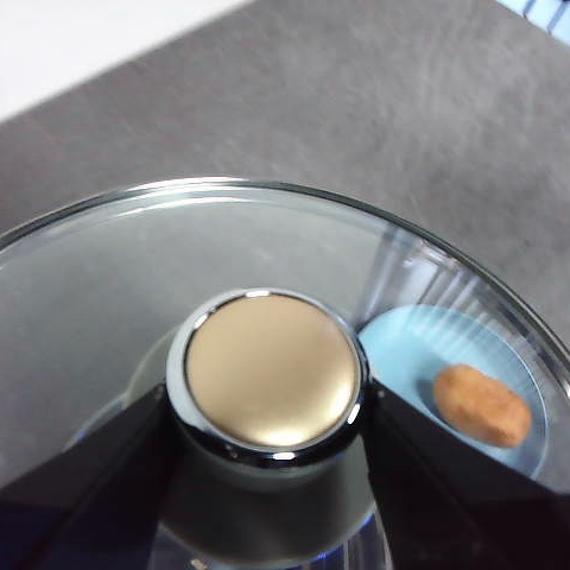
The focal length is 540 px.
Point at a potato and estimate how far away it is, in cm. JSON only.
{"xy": [477, 404], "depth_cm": 45.7}
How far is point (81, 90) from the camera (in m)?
0.659
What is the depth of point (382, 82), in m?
0.735
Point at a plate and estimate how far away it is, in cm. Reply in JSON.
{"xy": [411, 341], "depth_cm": 53.1}
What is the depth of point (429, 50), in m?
0.778
